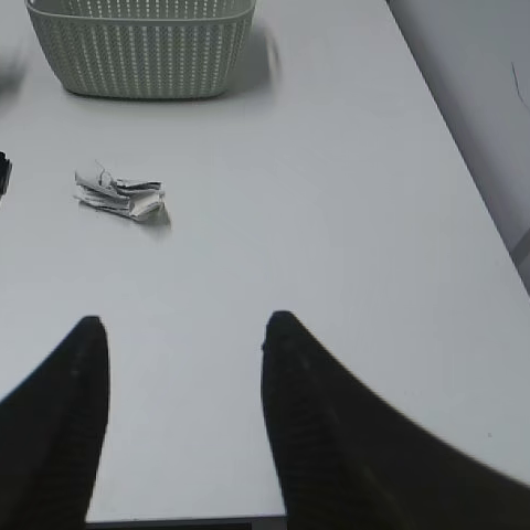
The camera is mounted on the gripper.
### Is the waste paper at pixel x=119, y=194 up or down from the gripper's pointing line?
The gripper should go down.

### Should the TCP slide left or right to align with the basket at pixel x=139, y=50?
Confirmed: left.

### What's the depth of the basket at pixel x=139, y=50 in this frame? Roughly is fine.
It's 46 cm away.

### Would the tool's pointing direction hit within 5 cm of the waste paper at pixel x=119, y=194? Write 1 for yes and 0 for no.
0

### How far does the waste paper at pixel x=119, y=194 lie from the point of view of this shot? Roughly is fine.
Depth: 41 cm.

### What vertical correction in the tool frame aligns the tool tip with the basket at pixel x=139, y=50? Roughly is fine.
Target offset 3 cm up.

